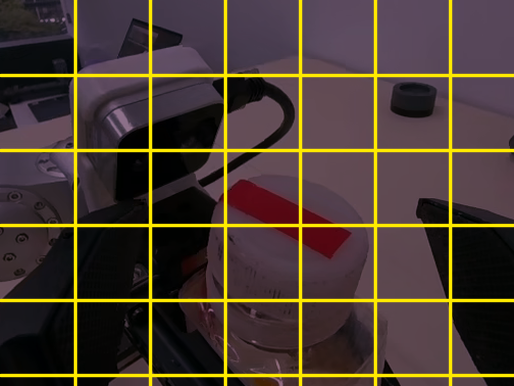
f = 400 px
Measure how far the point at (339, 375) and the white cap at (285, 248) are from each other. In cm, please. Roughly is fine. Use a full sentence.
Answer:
The vector from the point at (339, 375) to the white cap at (285, 248) has a length of 4 cm.
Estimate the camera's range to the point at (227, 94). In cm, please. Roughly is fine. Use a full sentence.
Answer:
The z-distance from the camera to the point at (227, 94) is 16 cm.
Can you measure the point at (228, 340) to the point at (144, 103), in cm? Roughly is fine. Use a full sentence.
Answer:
Going straight from the point at (228, 340) to the point at (144, 103) covers 7 cm.
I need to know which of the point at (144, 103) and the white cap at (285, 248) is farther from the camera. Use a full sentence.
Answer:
Comparing the white cap at (285, 248) and the point at (144, 103), the more distant object is the point at (144, 103).
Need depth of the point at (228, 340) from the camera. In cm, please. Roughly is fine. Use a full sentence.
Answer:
The camera depth at the point at (228, 340) is 11 cm.
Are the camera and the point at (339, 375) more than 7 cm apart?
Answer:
yep
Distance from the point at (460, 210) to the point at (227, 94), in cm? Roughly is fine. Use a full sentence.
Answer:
Going straight from the point at (227, 94) to the point at (460, 210) covers 10 cm.
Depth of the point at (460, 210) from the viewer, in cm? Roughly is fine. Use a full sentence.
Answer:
The camera is separated from the point at (460, 210) by 9 cm.
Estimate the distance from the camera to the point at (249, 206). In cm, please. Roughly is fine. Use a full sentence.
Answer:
From the viewpoint of this photo, the point at (249, 206) is 11 cm away.
